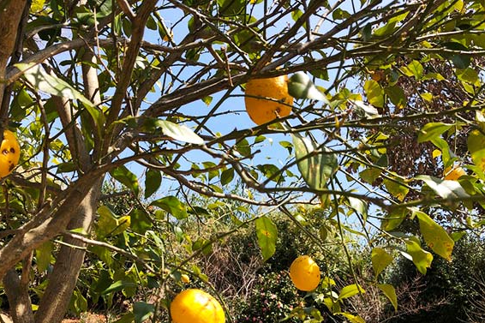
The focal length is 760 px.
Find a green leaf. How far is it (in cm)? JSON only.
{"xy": [59, 89], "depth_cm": 86.6}
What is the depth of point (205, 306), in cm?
119.6
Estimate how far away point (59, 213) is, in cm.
109.4
